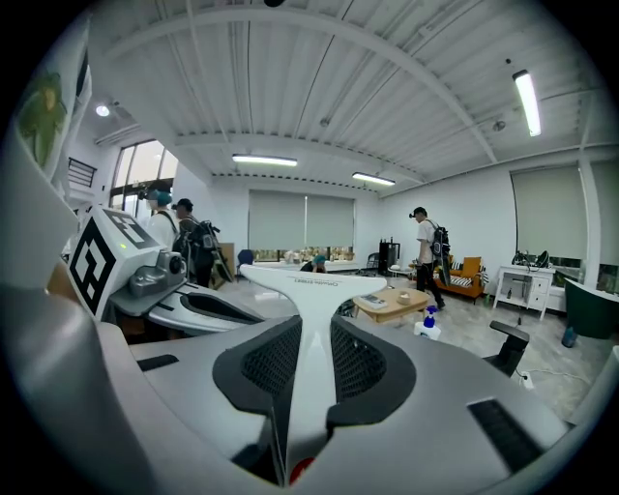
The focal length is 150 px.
Find the real distance, not the image one, between the surface at (412, 276) and the surface at (274, 301).
Answer: 3.06 m.
Checking: how far is the surface at (210, 141) from my camera right now?
Answer: 1.79 m.
depth check: the surface at (412, 276) vs the surface at (314, 218), which is farther
Answer: The surface at (314, 218).
